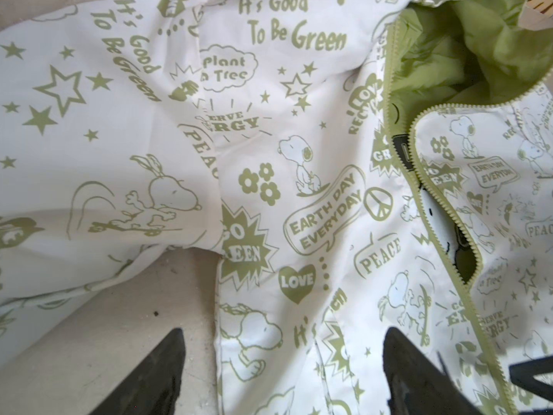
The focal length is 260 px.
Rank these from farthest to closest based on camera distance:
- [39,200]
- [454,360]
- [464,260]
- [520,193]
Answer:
[520,193], [464,260], [454,360], [39,200]

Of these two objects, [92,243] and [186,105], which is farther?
[186,105]

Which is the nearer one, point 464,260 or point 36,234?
point 36,234

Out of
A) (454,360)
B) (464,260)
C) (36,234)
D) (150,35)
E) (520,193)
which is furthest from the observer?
(520,193)

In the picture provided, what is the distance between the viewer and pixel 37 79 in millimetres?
154

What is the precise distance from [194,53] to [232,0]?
0.047 m

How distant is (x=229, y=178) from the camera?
0.181 meters

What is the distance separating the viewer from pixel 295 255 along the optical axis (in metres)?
0.198

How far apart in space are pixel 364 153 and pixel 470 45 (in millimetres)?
161

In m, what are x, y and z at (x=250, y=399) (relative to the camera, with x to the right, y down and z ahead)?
(-0.015, 0.106, 0.158)

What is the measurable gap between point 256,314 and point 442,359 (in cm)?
17.4

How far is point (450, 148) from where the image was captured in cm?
28.7

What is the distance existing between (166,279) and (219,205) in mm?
57

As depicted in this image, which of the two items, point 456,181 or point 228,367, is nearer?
point 228,367

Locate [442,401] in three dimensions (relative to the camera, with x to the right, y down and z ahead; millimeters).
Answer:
(41, 44, 64)

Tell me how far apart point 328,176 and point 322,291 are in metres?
0.088

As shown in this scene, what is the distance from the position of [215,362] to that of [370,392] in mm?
116

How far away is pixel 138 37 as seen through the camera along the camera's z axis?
0.182 m

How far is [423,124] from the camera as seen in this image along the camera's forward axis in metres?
0.281

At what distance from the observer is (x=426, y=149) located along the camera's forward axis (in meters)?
0.280

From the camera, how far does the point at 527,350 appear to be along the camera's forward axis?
10.28 inches

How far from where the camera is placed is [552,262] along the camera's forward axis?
28.5cm

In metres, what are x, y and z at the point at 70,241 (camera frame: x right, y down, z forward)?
(-0.098, 0.015, 0.127)
